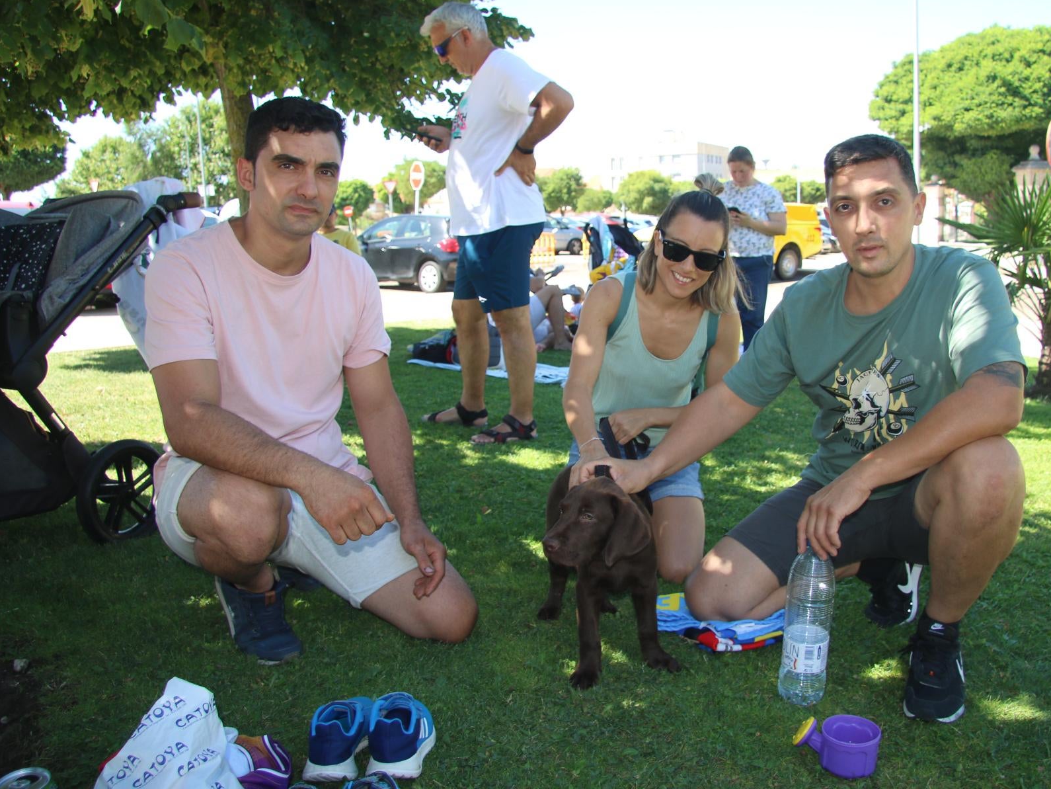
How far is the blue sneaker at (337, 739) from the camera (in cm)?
230.3
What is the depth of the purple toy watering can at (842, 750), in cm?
244.9
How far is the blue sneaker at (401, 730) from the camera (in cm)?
233.0
